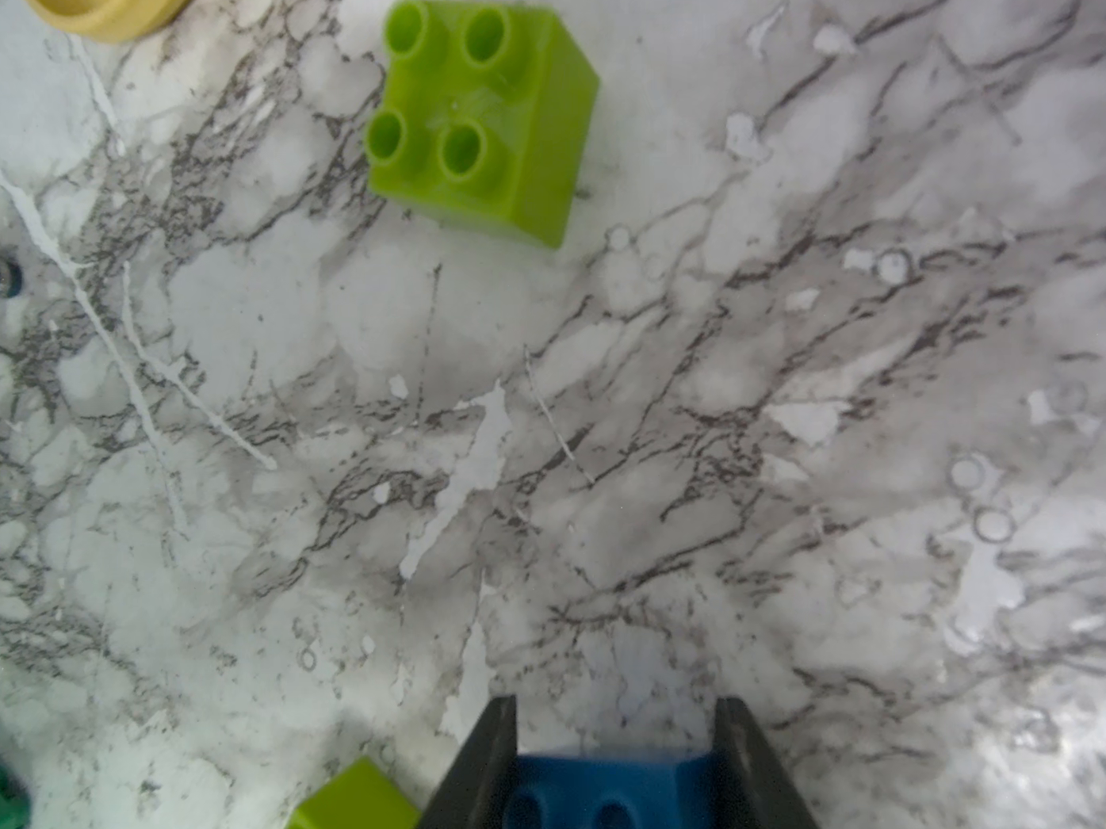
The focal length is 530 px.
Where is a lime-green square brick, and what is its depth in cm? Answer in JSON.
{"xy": [482, 120], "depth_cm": 8.6}
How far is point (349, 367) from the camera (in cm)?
11.7
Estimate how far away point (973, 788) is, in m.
0.080
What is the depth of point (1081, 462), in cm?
7.4
